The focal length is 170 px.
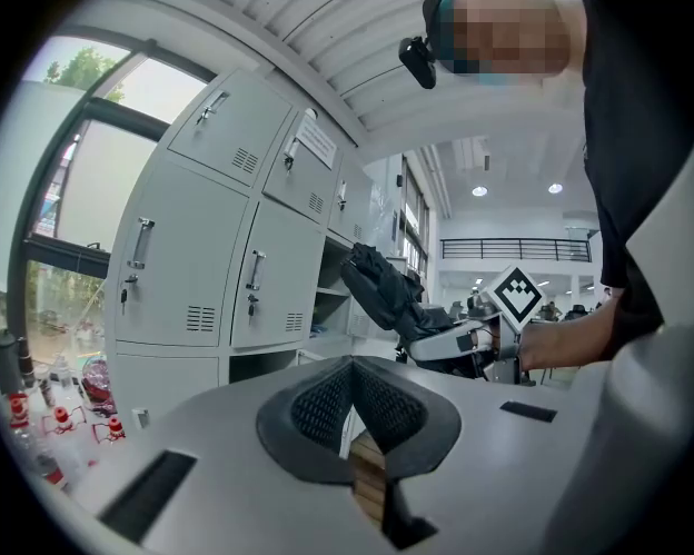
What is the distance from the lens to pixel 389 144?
134.3cm

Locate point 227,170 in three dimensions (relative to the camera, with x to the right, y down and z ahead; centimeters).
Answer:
(-32.3, -28.9, 35.5)

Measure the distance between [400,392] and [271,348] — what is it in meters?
0.536

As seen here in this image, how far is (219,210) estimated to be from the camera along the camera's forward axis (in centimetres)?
35.8

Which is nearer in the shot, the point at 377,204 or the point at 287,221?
the point at 287,221

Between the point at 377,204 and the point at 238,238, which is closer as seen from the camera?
the point at 238,238

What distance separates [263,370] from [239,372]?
106 mm

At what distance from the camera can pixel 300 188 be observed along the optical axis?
54.9cm

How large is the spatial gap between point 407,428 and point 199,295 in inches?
18.71

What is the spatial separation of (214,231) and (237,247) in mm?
73

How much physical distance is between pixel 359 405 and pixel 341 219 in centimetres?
74.1

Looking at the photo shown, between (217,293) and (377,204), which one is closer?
(217,293)

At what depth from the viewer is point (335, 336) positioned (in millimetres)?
762

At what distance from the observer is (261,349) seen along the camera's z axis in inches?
18.37

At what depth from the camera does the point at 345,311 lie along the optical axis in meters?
0.879

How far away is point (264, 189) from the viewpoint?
44.2 cm

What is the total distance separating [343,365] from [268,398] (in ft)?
0.154

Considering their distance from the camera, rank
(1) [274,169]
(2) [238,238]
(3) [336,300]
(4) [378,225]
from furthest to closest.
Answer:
(4) [378,225] → (3) [336,300] → (1) [274,169] → (2) [238,238]

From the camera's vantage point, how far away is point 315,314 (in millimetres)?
974

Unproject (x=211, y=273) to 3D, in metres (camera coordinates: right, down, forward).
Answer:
(-0.338, -0.012, 0.356)

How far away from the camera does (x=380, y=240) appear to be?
42.56 inches

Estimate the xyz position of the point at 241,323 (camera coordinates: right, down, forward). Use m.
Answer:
(-0.288, 0.124, 0.409)

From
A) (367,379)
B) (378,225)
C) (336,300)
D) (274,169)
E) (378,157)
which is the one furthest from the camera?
(378,157)
